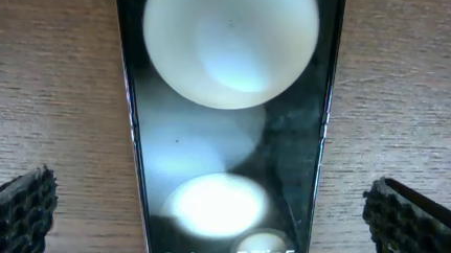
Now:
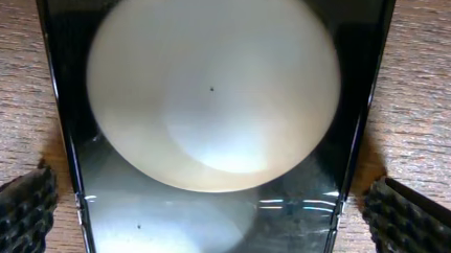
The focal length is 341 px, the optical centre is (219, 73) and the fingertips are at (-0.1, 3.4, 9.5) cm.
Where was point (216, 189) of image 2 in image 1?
[235, 106]
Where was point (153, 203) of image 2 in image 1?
[188, 120]
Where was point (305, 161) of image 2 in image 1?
[297, 82]
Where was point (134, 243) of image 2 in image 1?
[173, 155]
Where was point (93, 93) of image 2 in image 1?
[148, 34]
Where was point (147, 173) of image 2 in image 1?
[184, 96]
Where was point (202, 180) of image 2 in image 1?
[224, 98]
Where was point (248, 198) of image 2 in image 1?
[258, 114]
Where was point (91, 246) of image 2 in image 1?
[140, 161]
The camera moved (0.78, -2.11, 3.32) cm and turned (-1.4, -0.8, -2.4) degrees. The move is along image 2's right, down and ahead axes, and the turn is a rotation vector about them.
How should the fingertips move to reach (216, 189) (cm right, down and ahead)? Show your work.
Match in image 1: (235, 106)
Lens distortion: small
Corrected for the turn = (235, 106) rotated by (1.4, 0.8, 2.4) degrees = (239, 98)
Disparity in y = 98 - 189 = -91 px
Pixels from centre = 98 - 73 = 25 px
Depth = (focal length * move down - pixels from centre * move ahead) / disparity = (341 * (-2.11) - 25 * 3.32) / (-91) = (-719.51 - 83) / (-91) = -802.51 / (-91) = 8.8 cm
Right of the camera = (x - centre x) * depth / focal length = (216 - 219) * 8.8 / 341 = -0.1 cm
Down from the camera = (y - centre y) * depth / focal length = (189 - 73) * 8.8 / 341 = 3.0 cm
Offset = (right, down, depth) - fingertips = (-0.1, 3.0, 8.8) - (-0.1, 3.4, 9.5) = (0.0, -0.4, -0.7) cm
Would closing now pinch that exact spot? yes
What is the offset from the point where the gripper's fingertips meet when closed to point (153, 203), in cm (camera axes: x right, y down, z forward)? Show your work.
Match in image 1: (188, 120)
Lens distortion: small
Corrected for the turn = (188, 120) rotated by (1.4, 0.8, 2.4) degrees = (191, 110)
Disparity in y = 110 - 203 = -93 px
Pixels from centre = 110 - 73 = 37 px
Depth = (focal length * move down - pixels from centre * move ahead) / disparity = (341 * (-2.11) - 37 * 3.32) / (-93) = (-719.51 - 122.84) / (-93) = -842.35 / (-93) = 9.1 cm
Right of the camera = (x - centre x) * depth / focal length = (153 - 219) * 9.1 / 341 = -1.8 cm
Down from the camera = (y - centre y) * depth / focal length = (203 - 73) * 9.1 / 341 = 3.5 cm
Offset = (right, down, depth) - fingertips = (-1.8, 3.5, 9.1) - (-0.1, 3.4, 9.5) = (-1.7, 0.1, -0.4) cm
Would closing now pinch that exact spot? yes
